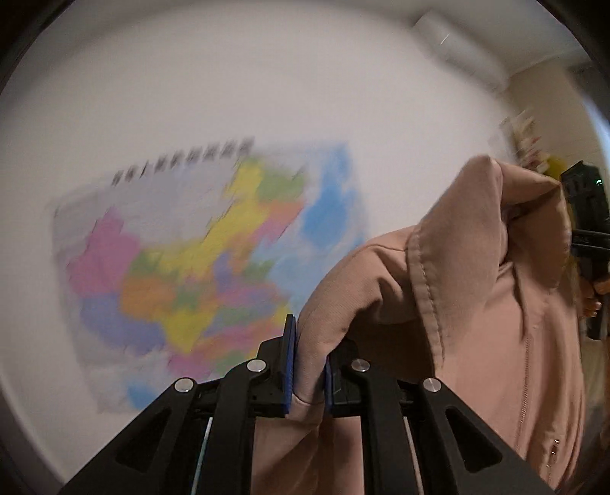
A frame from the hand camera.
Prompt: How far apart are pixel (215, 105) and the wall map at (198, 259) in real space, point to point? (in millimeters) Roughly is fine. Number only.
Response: 412

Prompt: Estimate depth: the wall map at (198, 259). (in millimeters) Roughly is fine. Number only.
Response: 471

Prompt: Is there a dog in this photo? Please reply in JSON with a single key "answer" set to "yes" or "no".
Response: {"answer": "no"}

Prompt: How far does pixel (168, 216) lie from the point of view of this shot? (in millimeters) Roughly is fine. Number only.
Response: 456

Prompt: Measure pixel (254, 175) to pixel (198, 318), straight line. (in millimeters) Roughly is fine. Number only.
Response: 343

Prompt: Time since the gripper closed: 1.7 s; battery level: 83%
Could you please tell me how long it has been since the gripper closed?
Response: It has been 1.7 s since the gripper closed.

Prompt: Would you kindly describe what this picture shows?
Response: A black gripper holds a pink garment with a zip in front of a white wall with a colourful map on it, while another black device is visible at the right edge.

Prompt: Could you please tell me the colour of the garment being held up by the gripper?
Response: The garment is a dusty pink colour.

